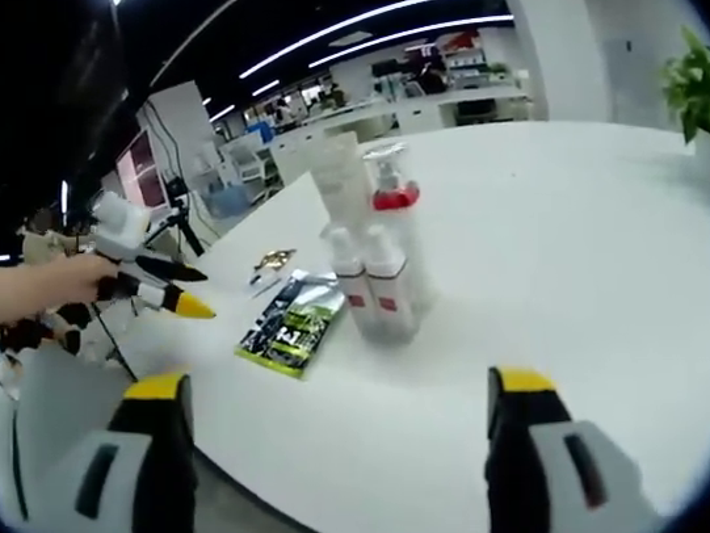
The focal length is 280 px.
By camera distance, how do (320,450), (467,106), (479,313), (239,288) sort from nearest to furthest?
(320,450) → (479,313) → (239,288) → (467,106)

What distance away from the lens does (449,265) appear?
0.326 meters

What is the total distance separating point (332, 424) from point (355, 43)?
6.054m

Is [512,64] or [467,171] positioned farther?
[512,64]

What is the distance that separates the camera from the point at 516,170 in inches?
19.03

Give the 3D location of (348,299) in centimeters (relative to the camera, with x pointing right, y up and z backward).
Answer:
(-0.6, -3.1, -25.2)

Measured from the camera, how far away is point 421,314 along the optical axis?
0.915 feet

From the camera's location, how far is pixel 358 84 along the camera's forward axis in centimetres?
468.4

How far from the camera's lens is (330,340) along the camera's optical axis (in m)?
0.289

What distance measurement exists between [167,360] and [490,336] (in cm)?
42.7

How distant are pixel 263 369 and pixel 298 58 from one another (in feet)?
19.491

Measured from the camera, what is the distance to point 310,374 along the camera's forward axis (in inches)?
10.13

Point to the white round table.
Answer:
[604,240]

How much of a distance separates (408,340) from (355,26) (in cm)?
577.2

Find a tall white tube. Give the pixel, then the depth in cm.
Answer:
(341, 180), 23.7 cm

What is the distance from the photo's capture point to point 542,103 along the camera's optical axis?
177.9 cm

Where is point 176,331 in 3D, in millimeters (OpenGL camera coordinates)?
(-299, -115, -387)

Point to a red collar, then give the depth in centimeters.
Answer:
(395,205), 22.1 centimeters

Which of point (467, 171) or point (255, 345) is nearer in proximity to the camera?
point (255, 345)

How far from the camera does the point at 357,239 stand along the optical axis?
222 mm
